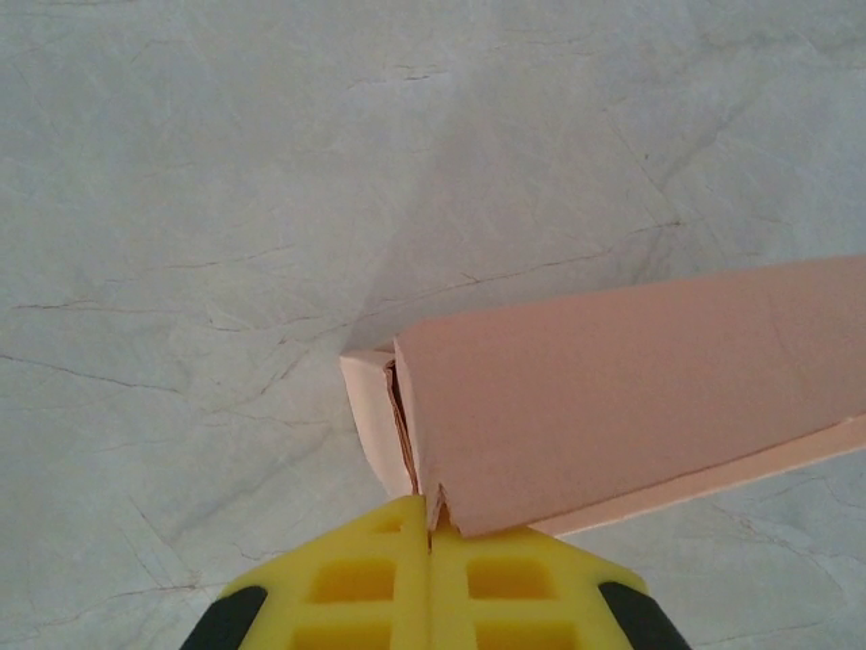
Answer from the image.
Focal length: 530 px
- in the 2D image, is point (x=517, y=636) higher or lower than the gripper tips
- Lower.
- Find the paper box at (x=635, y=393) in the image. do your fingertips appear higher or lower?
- Lower.
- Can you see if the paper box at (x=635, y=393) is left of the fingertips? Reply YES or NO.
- NO.
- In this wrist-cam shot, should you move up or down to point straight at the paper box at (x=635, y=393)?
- Up.
